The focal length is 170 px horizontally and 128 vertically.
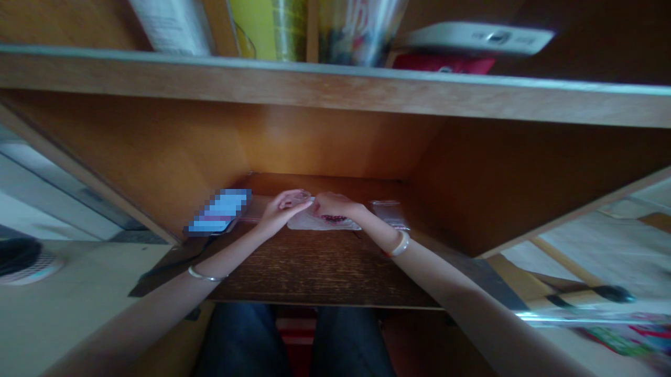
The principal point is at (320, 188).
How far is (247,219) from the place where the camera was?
37.9cm

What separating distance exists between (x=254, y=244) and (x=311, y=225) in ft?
0.42

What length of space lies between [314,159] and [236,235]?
35.6cm

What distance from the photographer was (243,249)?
0.28m

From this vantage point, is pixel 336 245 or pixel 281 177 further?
pixel 281 177

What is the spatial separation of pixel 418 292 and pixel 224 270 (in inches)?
12.27

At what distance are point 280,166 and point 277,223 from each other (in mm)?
327

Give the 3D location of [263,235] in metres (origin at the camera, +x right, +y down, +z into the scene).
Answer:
(-0.101, 0.110, 0.297)

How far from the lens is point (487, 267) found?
1.030 feet

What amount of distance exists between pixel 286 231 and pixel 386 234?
20.4 cm

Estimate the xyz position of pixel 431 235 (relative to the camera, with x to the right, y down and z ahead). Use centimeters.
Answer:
(25.0, 13.8, 37.5)

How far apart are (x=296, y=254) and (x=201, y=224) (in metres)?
0.21

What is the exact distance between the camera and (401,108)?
120mm

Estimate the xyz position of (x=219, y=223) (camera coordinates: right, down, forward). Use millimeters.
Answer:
(-200, 90, 331)

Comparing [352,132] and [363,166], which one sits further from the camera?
[363,166]

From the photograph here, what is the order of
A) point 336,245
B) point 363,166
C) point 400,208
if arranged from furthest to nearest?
point 363,166
point 400,208
point 336,245

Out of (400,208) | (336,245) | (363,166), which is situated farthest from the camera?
(363,166)

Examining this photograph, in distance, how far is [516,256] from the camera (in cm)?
41.5

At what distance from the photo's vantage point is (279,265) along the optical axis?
0.30 meters

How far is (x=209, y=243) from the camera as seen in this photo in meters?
0.31

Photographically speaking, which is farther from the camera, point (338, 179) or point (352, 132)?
point (338, 179)

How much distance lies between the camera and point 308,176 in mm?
604

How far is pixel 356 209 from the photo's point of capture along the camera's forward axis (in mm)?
306
